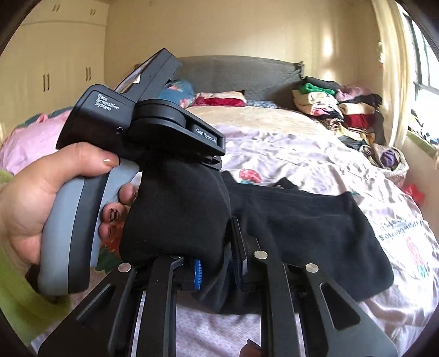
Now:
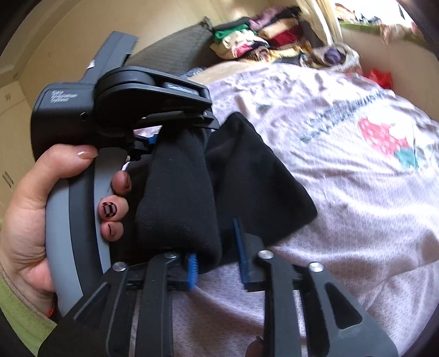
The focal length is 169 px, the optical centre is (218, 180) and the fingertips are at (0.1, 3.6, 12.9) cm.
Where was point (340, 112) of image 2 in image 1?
[400, 226]
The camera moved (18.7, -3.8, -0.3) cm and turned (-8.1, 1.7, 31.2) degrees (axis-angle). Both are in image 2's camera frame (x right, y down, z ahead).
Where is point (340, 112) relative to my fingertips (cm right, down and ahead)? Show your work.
Same point in image 1: (400, 226)
Lens distortion: too large to triangulate
Estimated depth ≈ 20.4 cm
Right of the camera ≈ 19.9 cm
Down from the camera ≈ -11.0 cm
Offset = (right, down, depth) - fingertips = (19.9, -11.0, 20.4) - (0.1, 3.6, 12.9) = (19.8, -14.6, 7.5) cm
Between the fingers? no
